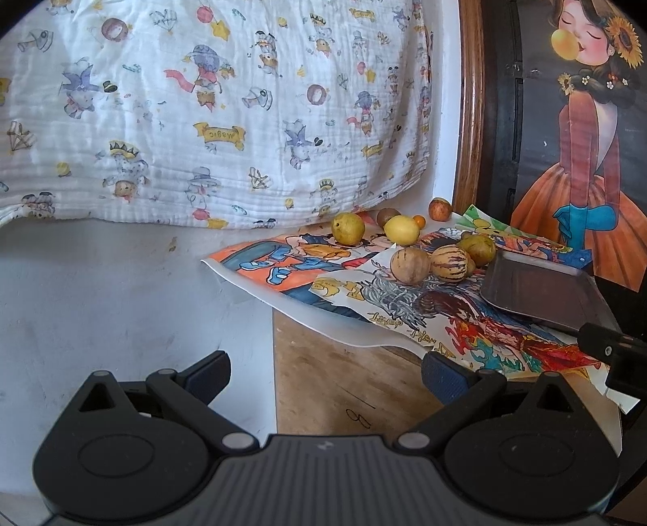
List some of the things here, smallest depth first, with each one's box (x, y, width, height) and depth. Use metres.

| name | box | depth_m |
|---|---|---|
| colorful illustrated poster | [310, 247, 298, 147] | 0.257 |
| round tan fruit | [390, 247, 41, 39] | 0.332 |
| dark metal tray | [480, 250, 140, 85] | 0.342 |
| striped pepino melon | [430, 245, 39, 38] | 0.348 |
| colorful illustrated poster | [209, 214, 184, 105] | 0.372 |
| yellow-green fruit | [457, 234, 39, 33] | 0.413 |
| yellow-green fruit | [331, 212, 35, 34] | 0.458 |
| yellow-green fruit | [384, 215, 36, 31] | 0.491 |
| colorful illustrated poster | [456, 205, 136, 64] | 0.545 |
| brown round fruit | [376, 208, 25, 21] | 0.583 |
| round tan fruit | [428, 197, 25, 25] | 0.755 |

